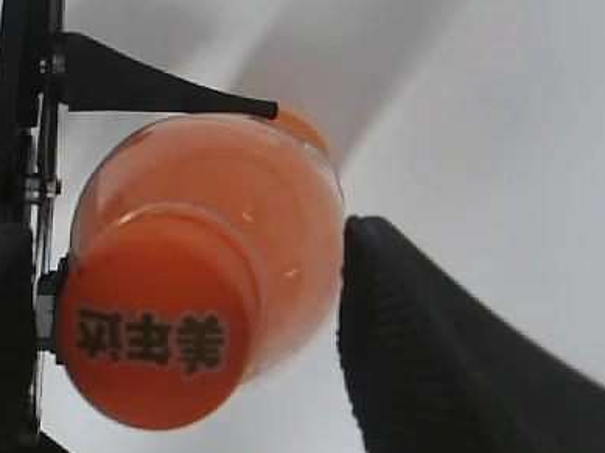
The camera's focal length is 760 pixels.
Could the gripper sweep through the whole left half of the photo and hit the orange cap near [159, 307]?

yes

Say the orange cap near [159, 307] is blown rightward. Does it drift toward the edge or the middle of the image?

the middle

